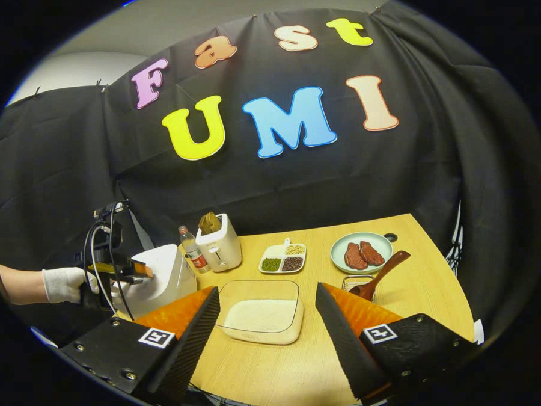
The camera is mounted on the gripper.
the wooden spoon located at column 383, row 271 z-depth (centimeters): 31.4
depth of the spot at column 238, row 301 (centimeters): 48.9
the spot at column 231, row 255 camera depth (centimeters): 64.7
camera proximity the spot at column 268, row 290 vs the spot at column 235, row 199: spot at column 268, row 290
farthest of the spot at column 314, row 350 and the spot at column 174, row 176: spot at column 174, row 176
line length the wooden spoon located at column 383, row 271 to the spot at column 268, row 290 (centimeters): 31.8
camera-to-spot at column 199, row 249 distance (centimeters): 65.2
